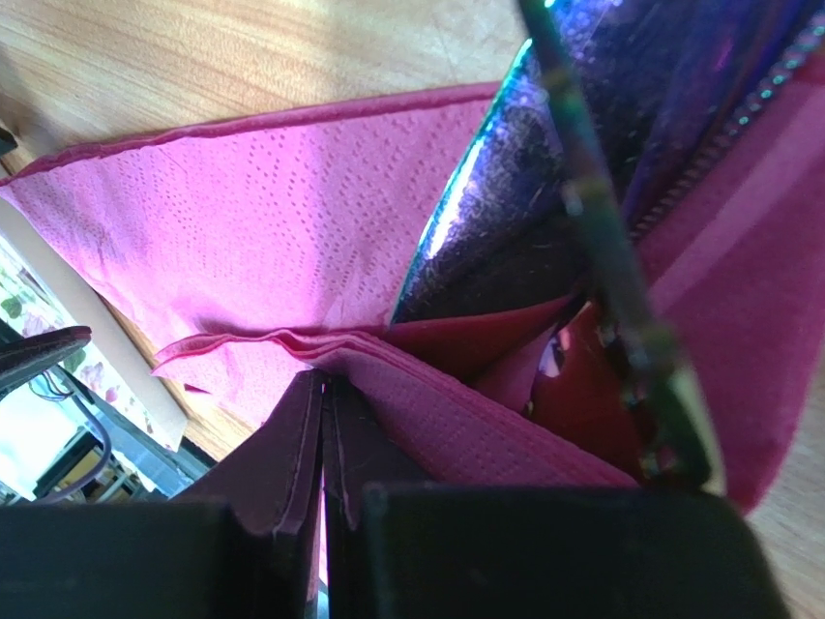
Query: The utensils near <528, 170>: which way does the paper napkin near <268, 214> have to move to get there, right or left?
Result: right
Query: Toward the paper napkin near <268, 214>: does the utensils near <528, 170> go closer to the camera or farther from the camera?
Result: farther
